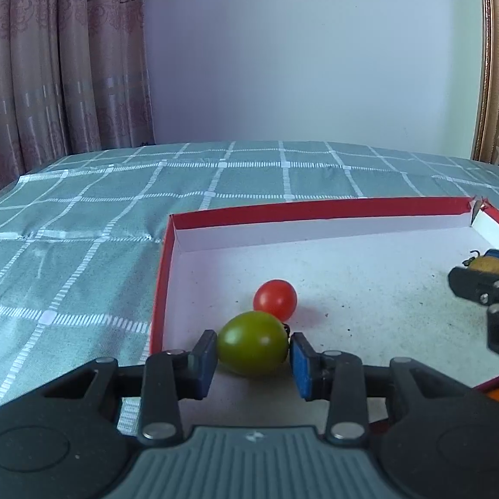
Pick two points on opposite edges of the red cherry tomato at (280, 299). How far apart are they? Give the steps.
Actual span: about 2.5 cm
Opposite edges: (257, 289), (296, 307)
Span in the image = sqrt((296 - 257)^2 + (307 - 289)^2) = 43 px
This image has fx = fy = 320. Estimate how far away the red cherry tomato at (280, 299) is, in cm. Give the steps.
Depth = focal length * actual span / span in the image = 320 * 2.5 / 43 = 18.6 cm
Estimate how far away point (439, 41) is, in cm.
74.1
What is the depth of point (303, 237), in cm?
27.6
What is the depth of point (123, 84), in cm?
105.0
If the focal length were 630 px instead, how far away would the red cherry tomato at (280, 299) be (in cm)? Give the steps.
Depth = focal length * actual span / span in the image = 630 * 2.5 / 43 = 36.6 cm
